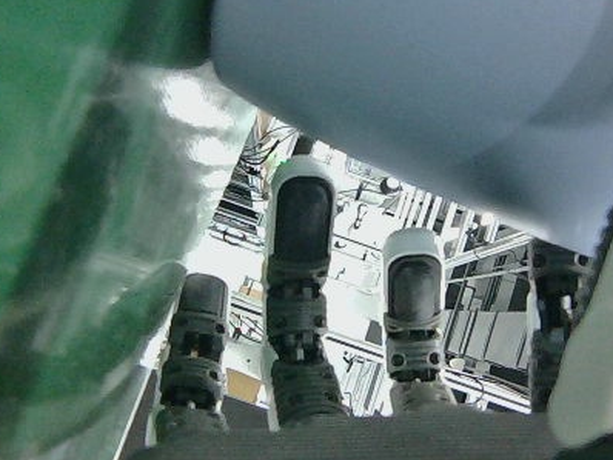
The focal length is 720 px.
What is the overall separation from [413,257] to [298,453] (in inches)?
5.02

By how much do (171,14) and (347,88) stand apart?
63mm

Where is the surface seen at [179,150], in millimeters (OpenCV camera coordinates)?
(-31, -20, 175)

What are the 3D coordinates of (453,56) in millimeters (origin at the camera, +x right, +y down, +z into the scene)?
(36, -43, 173)

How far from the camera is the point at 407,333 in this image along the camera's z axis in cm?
23.3

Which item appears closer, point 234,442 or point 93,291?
point 234,442

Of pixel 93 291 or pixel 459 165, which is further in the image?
pixel 459 165

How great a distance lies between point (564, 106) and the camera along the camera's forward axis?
172 mm

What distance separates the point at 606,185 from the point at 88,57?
5.24 inches

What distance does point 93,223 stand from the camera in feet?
0.454

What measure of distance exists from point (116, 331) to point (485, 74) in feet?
0.373

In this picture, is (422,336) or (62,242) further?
(422,336)

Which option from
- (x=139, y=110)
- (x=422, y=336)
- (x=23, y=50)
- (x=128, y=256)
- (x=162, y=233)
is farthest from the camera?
(x=422, y=336)

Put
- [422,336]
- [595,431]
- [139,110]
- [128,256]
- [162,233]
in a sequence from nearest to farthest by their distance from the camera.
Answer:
[595,431]
[139,110]
[128,256]
[162,233]
[422,336]

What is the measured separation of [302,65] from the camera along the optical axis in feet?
0.605

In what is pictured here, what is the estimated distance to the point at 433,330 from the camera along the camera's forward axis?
0.233 meters

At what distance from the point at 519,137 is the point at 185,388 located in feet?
0.379

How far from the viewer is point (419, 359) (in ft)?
0.746

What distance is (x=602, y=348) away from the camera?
0.288 feet

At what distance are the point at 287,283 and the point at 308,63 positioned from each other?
0.068 m

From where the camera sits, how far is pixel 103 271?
0.159 m

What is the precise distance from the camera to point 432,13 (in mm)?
171

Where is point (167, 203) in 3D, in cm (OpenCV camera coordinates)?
(-3.6, -0.7, 18.6)
